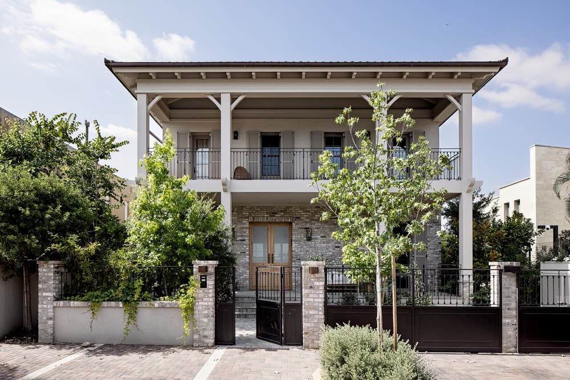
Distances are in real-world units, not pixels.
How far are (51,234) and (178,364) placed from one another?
375cm

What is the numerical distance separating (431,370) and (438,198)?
2.68 meters

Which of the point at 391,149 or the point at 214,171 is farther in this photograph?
the point at 214,171

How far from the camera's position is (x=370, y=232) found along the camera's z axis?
5500 millimetres

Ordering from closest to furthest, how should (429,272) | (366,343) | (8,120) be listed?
(366,343), (8,120), (429,272)

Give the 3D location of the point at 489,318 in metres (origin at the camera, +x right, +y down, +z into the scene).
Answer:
(3.88, 2.43, 7.25)

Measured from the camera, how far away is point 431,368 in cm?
628

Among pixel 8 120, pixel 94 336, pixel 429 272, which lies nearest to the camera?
pixel 94 336

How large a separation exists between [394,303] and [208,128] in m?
9.79

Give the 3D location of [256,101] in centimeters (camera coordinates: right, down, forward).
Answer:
(-95, -300, 1294)

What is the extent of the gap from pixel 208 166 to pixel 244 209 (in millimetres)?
1947

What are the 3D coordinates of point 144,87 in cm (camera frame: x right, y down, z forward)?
(-406, -296, 1106)

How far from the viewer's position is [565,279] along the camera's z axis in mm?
8328

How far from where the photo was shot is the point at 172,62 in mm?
10609

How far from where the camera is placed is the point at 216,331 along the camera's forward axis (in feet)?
24.8

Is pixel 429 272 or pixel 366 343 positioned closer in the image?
pixel 366 343

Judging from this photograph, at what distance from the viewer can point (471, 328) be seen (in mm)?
7262

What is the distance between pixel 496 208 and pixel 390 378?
13.4 m

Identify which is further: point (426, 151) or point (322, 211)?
point (322, 211)

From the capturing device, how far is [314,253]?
13219 millimetres

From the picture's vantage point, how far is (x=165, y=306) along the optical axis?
24.8 feet

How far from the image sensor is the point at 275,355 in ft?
22.7

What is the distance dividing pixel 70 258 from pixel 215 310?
3.33 m
